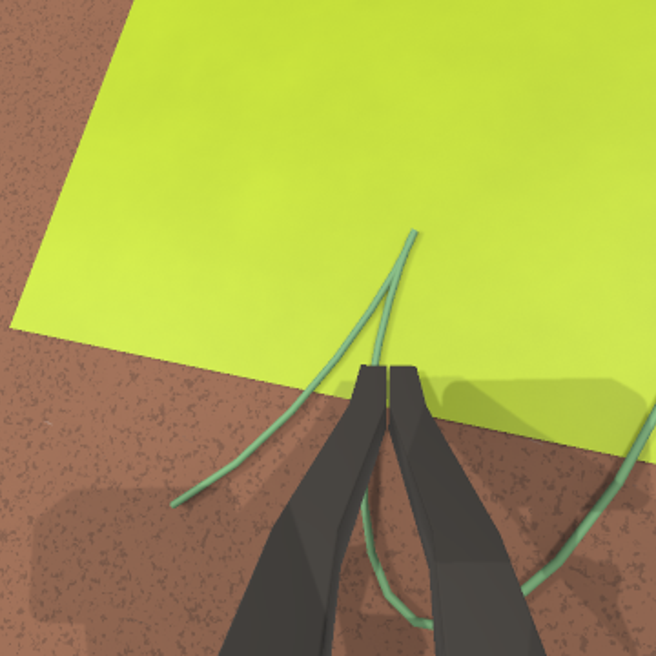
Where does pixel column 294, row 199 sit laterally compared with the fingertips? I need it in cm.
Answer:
4.4 centimetres to the left
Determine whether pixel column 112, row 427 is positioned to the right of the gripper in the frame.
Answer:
no
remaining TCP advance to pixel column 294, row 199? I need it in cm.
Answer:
around 7.1 centimetres
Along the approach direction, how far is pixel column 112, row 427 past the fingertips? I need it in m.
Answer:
around 0.015 metres
